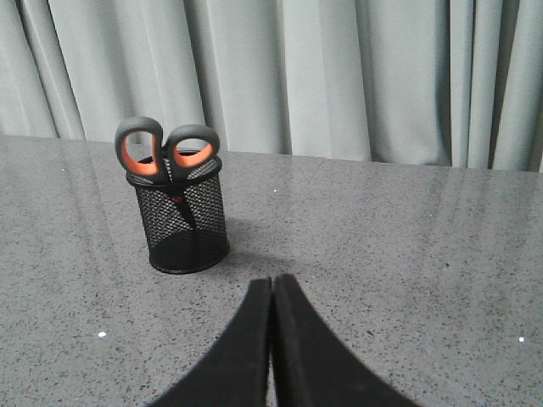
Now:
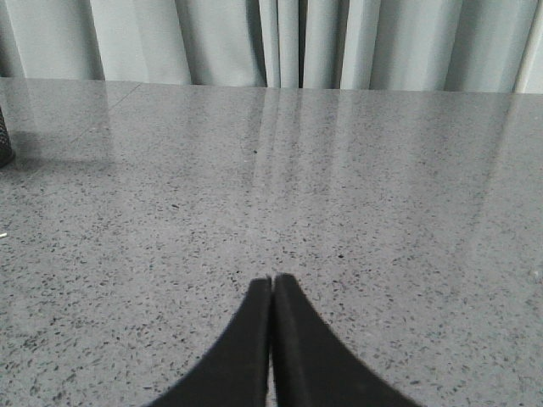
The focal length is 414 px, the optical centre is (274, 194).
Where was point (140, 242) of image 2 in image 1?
hidden
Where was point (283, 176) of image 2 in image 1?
[483, 307]
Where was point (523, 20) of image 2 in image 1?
out of view
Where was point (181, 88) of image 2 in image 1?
[362, 166]
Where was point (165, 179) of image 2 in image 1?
[357, 293]
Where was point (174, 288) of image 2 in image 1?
out of view
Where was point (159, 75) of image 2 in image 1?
[340, 151]
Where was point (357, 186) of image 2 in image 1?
out of view
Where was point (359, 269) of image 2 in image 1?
out of view
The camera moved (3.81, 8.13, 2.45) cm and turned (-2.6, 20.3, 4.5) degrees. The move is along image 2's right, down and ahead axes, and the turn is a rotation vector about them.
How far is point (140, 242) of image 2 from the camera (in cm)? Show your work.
In image 1: hidden, so can't triangulate
Depth: about 26.6 cm
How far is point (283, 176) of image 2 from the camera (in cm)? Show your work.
In image 1: (483, 307)
Lens distortion: small
Corrected for the turn = (483, 307) rotated by (2.6, -20.3, -4.5) degrees = (326, 267)
Disparity in y = 267 - 176 = 91 px
Pixels from centre = 267 - 194 = 73 px
Depth = (focal length * move down - pixels from centre * move ahead) / disparity = (414 * 8.13 - 73 * 2.45) / 91 = (3365.82 - 178.85) / 91 = 3186.97 / 91 = 35.0 cm
